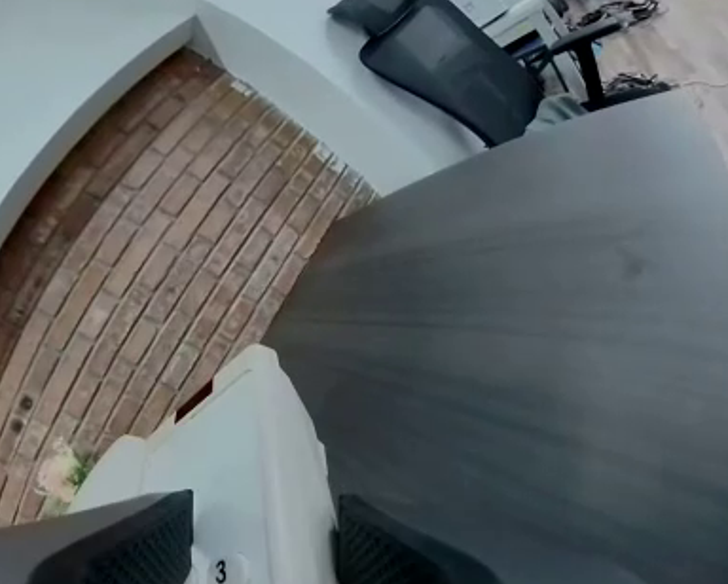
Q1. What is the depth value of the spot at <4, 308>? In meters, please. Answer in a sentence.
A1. Looking through the camera, the spot at <4, 308> is about 0.320 m away.

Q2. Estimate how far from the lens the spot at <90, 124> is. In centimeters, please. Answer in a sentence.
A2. The spot at <90, 124> has a depth from the camera of 44.7 cm.

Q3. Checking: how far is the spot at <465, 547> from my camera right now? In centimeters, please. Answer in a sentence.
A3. From the viewpoint of this photo, the spot at <465, 547> is 16.6 cm away.

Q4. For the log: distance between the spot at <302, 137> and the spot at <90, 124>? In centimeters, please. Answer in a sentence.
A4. Measured point to point, the spot at <302, 137> and the spot at <90, 124> are 58.5 cm apart.

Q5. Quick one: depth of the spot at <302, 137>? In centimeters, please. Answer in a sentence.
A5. The depth of the spot at <302, 137> is 85.5 cm.

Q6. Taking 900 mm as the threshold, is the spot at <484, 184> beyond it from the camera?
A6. No

